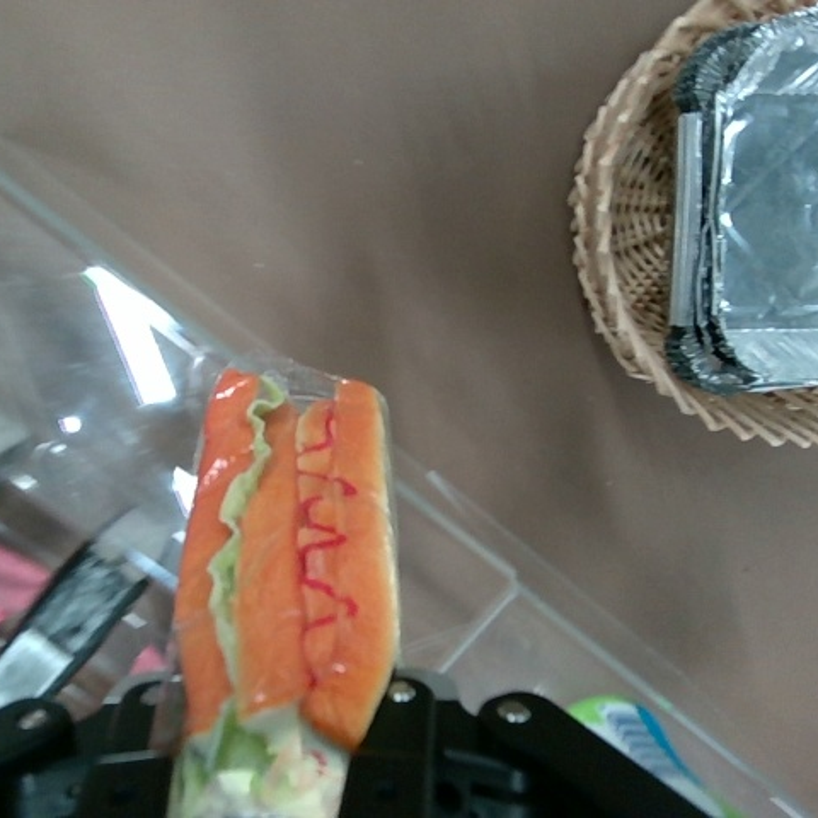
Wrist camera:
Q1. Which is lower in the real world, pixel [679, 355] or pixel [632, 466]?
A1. pixel [632, 466]

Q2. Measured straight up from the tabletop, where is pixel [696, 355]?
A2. 7.1 cm

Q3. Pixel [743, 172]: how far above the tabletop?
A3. 4.5 cm

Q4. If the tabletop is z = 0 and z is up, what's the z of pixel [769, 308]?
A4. 4.8 cm

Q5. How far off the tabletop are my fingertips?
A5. 22.2 cm

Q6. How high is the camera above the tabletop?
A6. 36.3 cm

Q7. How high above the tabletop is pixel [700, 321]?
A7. 7.8 cm

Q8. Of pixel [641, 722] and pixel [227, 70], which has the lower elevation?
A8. pixel [227, 70]

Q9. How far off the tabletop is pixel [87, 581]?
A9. 14.3 cm

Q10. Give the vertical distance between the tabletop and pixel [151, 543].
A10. 14.0 cm

